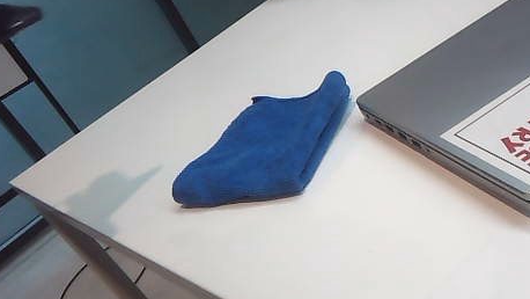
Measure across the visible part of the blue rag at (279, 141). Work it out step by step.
Physical size ≈ 16.4 cm
Edges: (218, 204), (343, 77)
Size in the image = √((343 - 218)² + (204 - 77)²) = 178 px
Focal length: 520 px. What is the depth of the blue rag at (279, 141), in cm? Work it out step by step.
Depth = focal length · physical size / size in the image = 520 · 16.4 / 178 = 47.9 cm
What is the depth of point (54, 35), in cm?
252.2
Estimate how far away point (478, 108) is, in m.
0.378
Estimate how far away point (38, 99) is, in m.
2.506
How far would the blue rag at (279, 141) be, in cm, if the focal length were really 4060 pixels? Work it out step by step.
Depth = focal length · physical size / size in the image = 4060 · 16.4 / 178 = 374.1 cm
